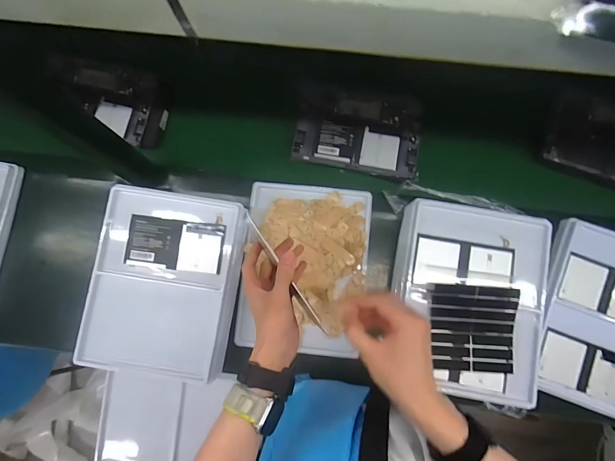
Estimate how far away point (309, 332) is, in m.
0.647
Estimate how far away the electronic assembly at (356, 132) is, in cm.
70.3
